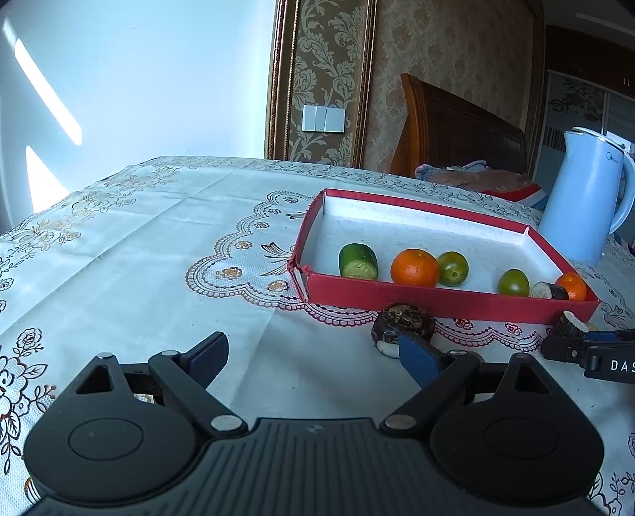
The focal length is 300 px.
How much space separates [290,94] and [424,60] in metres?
0.807

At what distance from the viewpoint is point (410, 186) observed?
0.586 metres

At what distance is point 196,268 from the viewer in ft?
0.844

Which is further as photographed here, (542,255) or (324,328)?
(542,255)

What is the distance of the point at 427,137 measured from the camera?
3.815 ft

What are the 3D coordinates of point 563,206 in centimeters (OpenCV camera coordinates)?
(43.9, -10.0, 37.7)

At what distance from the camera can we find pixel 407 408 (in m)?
0.065

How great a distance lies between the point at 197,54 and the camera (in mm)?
660

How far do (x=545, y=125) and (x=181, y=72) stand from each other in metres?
3.710

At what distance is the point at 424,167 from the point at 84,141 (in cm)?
124.5

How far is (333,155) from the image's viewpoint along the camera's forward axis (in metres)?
1.043

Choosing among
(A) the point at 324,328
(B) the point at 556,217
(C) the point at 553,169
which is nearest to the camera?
(A) the point at 324,328

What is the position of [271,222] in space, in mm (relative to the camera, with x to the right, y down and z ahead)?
(-52, -51, 359)

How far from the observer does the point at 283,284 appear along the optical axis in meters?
0.247

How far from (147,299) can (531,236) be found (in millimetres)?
478

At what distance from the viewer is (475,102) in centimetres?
148.2

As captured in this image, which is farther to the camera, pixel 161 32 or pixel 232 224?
pixel 161 32

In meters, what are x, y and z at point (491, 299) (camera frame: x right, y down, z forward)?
(0.142, 0.028, 0.208)

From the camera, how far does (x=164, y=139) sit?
74.9cm

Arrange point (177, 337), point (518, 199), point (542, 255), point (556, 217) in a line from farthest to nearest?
point (518, 199) > point (556, 217) > point (542, 255) > point (177, 337)

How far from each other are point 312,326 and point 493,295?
0.146m

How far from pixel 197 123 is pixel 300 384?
0.854 meters

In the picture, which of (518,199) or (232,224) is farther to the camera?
(518,199)
